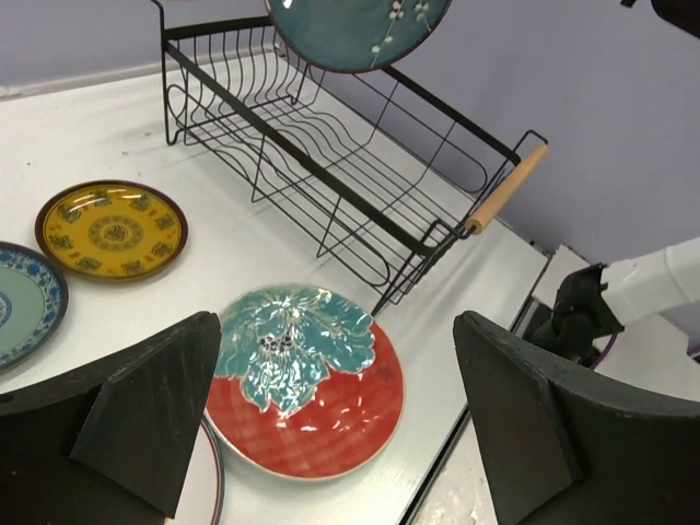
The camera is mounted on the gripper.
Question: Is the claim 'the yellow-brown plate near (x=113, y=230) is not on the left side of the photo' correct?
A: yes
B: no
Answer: B

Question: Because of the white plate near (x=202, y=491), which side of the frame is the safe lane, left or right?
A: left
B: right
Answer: B

